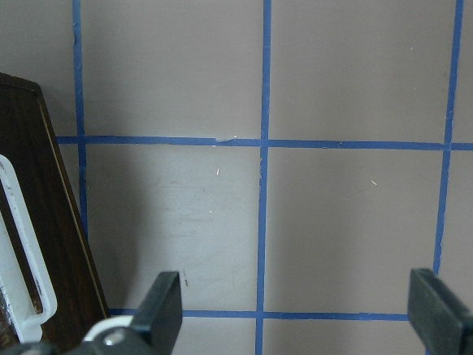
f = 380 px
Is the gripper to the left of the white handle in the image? no
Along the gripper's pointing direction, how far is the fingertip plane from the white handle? 16.3 centimeters
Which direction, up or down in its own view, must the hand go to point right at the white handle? down
